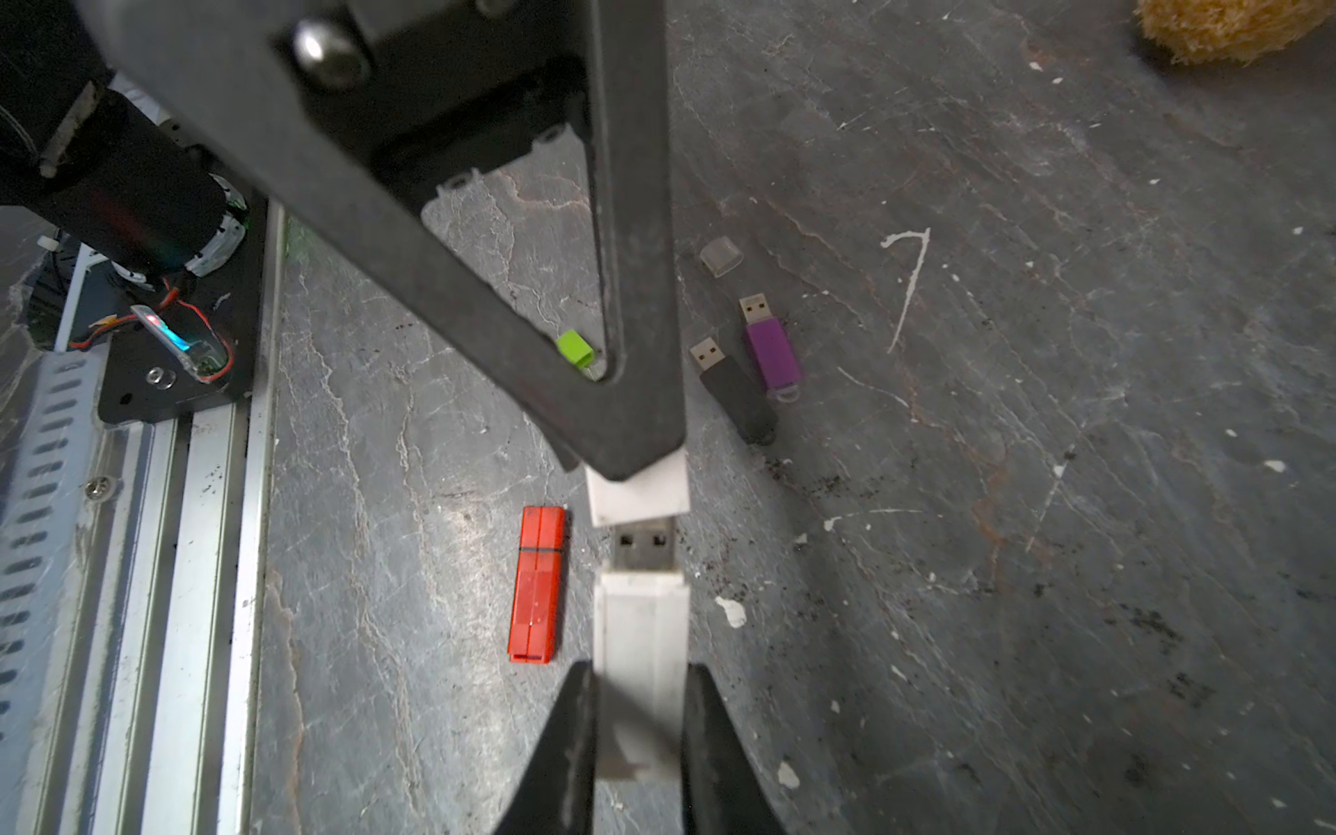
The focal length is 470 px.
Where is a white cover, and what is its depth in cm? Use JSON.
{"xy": [637, 495], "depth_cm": 8.2}
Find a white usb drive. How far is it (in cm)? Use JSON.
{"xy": [639, 630], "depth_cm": 8.7}
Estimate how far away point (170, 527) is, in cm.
21.5
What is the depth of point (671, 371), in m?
0.08
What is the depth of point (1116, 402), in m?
0.20
